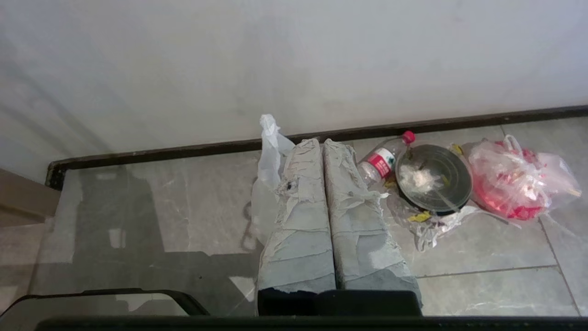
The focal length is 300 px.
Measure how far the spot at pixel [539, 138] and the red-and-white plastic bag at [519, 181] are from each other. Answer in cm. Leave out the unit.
23.7
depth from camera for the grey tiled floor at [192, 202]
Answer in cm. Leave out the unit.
77.6
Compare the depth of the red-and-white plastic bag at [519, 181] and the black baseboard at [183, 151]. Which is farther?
black baseboard
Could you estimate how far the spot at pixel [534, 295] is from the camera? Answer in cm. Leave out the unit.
63.4
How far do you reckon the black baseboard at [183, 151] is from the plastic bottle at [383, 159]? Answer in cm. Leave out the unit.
52.5
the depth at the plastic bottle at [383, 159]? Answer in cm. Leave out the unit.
71.4
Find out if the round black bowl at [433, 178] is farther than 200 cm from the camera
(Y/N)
N
